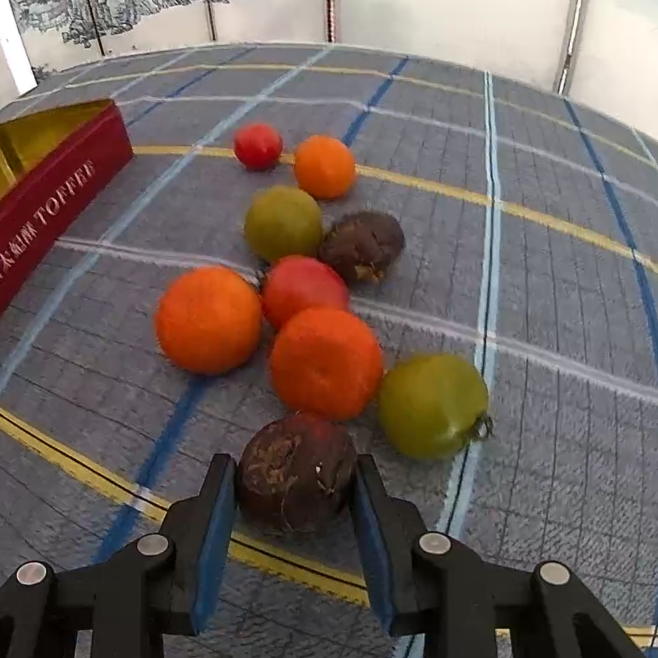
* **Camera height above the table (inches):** 5
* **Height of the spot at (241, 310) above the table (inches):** 1
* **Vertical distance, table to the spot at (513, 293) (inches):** 0
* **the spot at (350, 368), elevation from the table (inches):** 1
